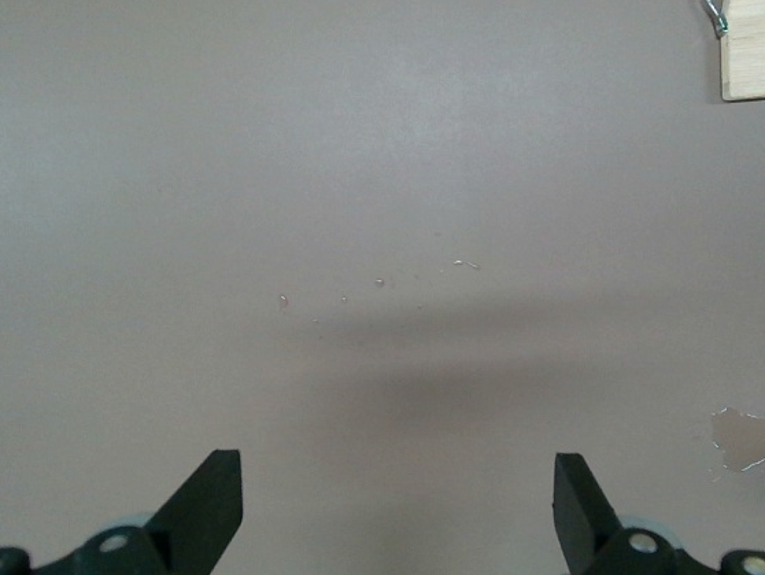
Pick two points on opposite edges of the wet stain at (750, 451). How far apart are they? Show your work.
Actual size ≈ 6.0 cm
Endpoints: (745, 470), (761, 418)
Apparent size = √((761 - 745)² + (470 - 418)²) = 54 px
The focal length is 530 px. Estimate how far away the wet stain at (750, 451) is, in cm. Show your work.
Depth = focal length · actual size / apparent size = 530 · 6.0 / 54 = 58.9 cm
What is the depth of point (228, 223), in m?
0.547
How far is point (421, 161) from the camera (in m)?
0.529
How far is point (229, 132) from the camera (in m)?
0.533
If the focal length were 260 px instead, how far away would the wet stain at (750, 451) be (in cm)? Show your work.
Depth = focal length · actual size / apparent size = 260 · 6.0 / 54 = 28.9 cm
